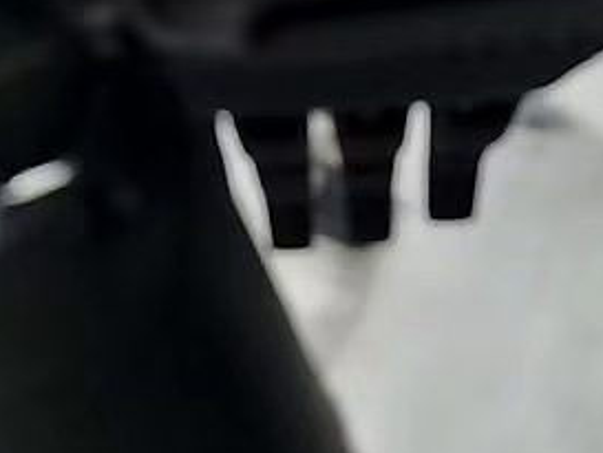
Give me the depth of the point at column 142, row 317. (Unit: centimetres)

8.1 cm

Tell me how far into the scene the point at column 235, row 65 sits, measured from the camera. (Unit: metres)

0.073 m

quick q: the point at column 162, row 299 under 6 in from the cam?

yes

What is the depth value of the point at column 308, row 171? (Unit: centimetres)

12.6 cm

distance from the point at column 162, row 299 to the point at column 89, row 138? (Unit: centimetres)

2.1 cm

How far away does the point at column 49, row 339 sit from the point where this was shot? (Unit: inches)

3.1 in

